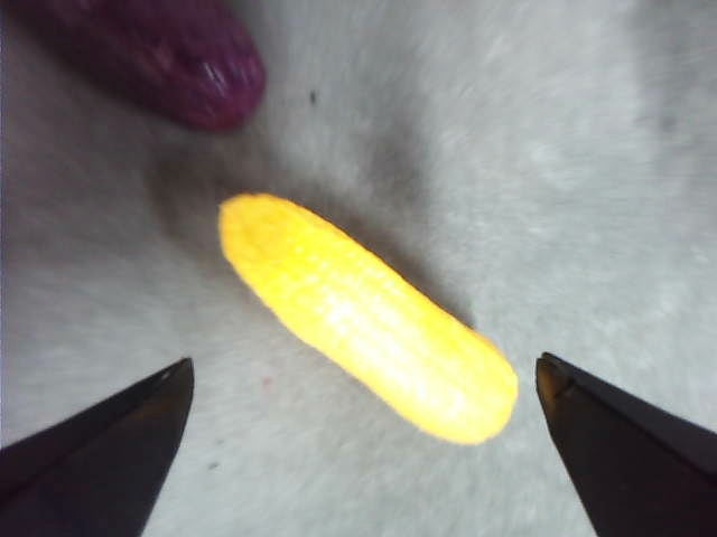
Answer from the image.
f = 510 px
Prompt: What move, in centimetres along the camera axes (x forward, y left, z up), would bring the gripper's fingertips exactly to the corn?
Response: (3.4, 0.1, 1.0)

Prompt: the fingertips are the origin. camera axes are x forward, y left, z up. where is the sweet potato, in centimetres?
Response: (1.2, 5.6, 8.7)

